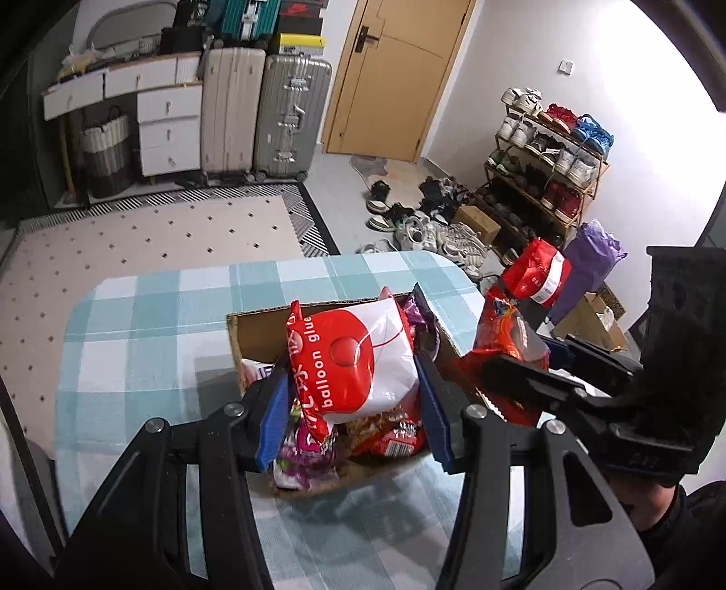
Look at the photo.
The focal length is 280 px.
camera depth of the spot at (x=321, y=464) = 18.8 centimeters
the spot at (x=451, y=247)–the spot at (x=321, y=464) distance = 133.3 centimeters
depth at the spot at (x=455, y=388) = 9.2 centimeters
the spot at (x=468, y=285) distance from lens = 51.2 centimeters
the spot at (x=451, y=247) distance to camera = 136.7 centimeters
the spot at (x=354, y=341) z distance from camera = 10.6 centimeters
